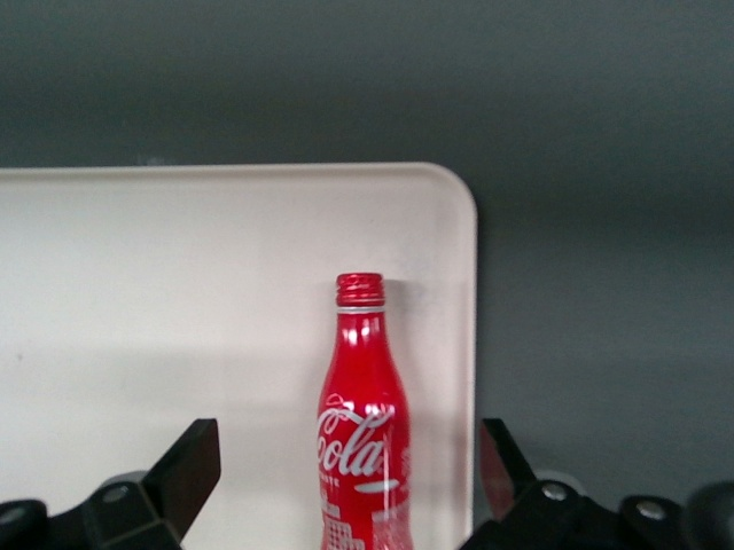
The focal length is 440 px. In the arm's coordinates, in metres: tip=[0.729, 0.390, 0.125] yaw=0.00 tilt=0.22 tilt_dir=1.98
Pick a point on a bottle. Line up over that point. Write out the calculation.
Bottle: pixel (361, 413)
Where the gripper would land: (370, 383)
Gap right in the picture ~ -0.004 m
Gap up in the picture ~ -0.015 m
Picture right, in the arm's axes = (cos(yaw), sin(yaw)) = (cos(0.00), sin(0.00)) = (1.000, 0.000)
Picture up, in the arm's axes = (-sin(yaw), cos(yaw)) = (0.000, 1.000)
Move = gap right * picture right + gap up * picture up = -0.004 * (1.000, 0.000) + (-0.015) * (0.000, 1.000) = (-0.004, -0.015) m
New position = tip + move = (0.729, 0.390) + (-0.004, -0.015) = (0.725, 0.375) m
Length of the move = sqrt((-0.004)**2 + (-0.015)**2) = 0.016 m
Already lined up (within 0.02 m)? 0.016 < 0.02, so yes
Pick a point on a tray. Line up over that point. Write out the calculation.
Tray: pixel (173, 287)
Where the gripper would land: (370, 383)
Gap right in the picture ~ -0.140 m
Gap up in the picture ~ 0.058 m
Picture right, in the arm's axes = (cos(yaw), sin(yaw)) = (cos(0.00), sin(0.00)) = (1.000, 0.000)
Picture up, in the arm's axes = (-sin(yaw), cos(yaw)) = (0.000, 1.000)
Move = gap right * picture right + gap up * picture up = -0.140 * (1.000, 0.000) + 0.058 * (0.000, 1.000) = (-0.140, 0.058) m
New position = tip + move = (0.729, 0.390) + (-0.140, 0.058) = (0.589, 0.448) m
Length of the move = sqrt((-0.140)**2 + 0.058**2) = 0.152 m
Already lined up (within 0.02 m)? 0.152 >= 0.02, so no
